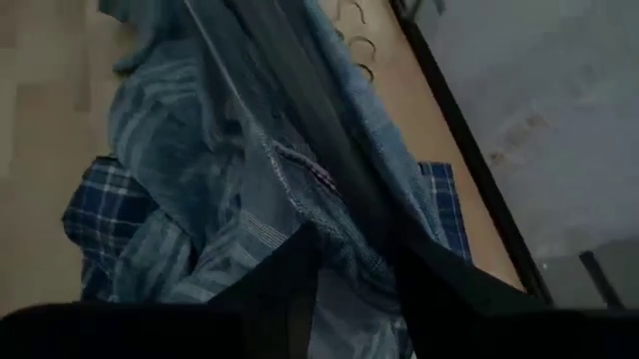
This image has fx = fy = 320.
**Question:** Looking at this photo, what's the depth of the spot at <539, 237>?
**Answer:** 49.7cm.

**Question:** Does the camera see the spot at <43, 241> at a greater distance than the spot at <69, 117>?
**Answer:** No.

**Question:** The spot at <52, 300> vs the spot at <475, 223>: is the first one farther from the camera?
**Answer:** No.

**Question:** How far off is the spot at <164, 163> from whoever took this picture?
**Answer:** 29.9cm.

**Question:** From the camera, how far is the spot at <459, 115>?
**Answer:** 54.7cm.

